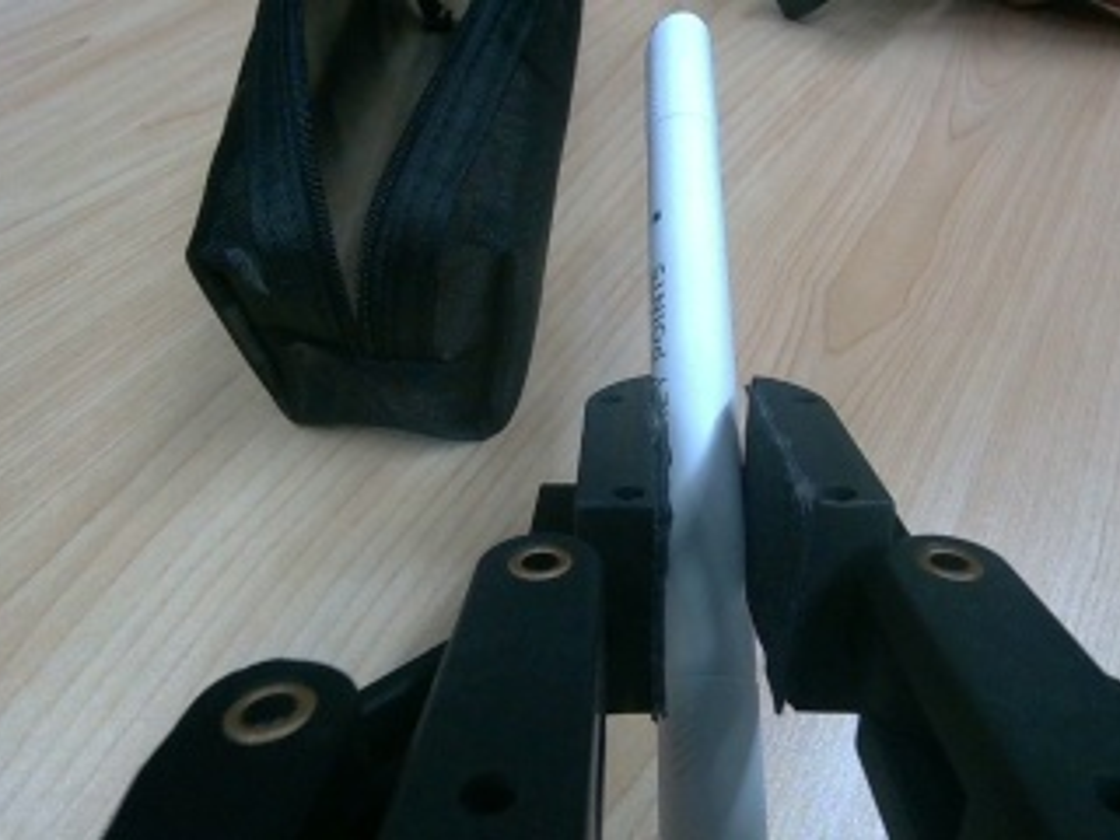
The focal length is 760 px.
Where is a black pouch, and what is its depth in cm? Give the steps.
Pixel: (369, 246)
Opposite edges: (212, 177), (548, 228)
Size in the image = sqrt((548 - 212)^2 + (228 - 177)^2) = 340 px
Real size ≈ 6.4 cm
Distance = focal length * real size / size in the image = 760 * 6.4 / 340 = 14.3 cm
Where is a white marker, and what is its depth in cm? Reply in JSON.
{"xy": [708, 726], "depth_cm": 8.9}
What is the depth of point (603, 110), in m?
0.272
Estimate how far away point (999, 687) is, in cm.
5.7
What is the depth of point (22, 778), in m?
0.137
